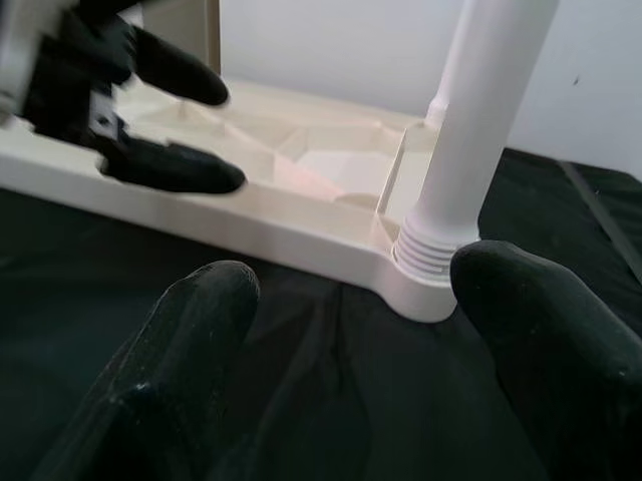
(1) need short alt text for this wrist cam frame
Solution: Black gripper fingers near a white plastic frame and post
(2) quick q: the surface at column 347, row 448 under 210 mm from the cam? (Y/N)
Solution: Y
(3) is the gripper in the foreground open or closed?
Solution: Open
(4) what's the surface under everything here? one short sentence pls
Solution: It's a table or bench covered in black, slightly wrinkled material.
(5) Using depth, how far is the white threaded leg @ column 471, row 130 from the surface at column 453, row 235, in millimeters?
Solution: approximately 51 mm
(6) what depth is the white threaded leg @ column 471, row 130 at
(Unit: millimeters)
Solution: approximately 183 mm
